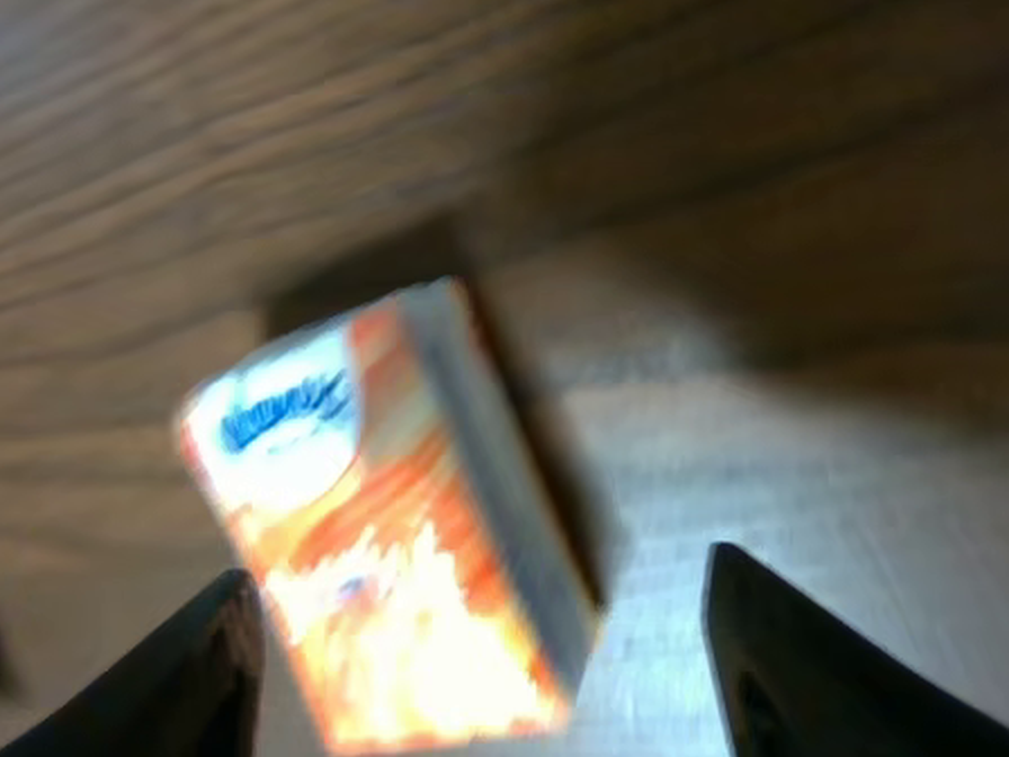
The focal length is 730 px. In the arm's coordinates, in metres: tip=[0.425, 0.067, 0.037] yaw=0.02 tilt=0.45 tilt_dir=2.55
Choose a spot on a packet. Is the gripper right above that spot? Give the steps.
Packet: pixel (356, 453)
Going straight down, the gripper lands at: (534, 524)
Error right in the image ≈ -0.022 m
Error up in the image ≈ 0.016 m
Image right, in the arm's axes = (cos(yaw), sin(yaw)) = (cos(0.02), sin(0.02)) = (1.000, 0.020)
Image up, in the arm's axes = (-sin(yaw), cos(yaw)) = (-0.020, 1.000)
Move = error right × image right + error up × image up = -0.022 × (1.000, 0.020) + 0.016 × (-0.020, 1.000) = (-0.022, 0.016) m
Target = tip + move = (0.425, 0.067) + (-0.022, 0.016) = (0.403, 0.083) m
Length of the move = √((-0.022)² + 0.016²) = 0.027 m
Lined up (within 0.02 m)? 0.027 ≥ 0.02, so no
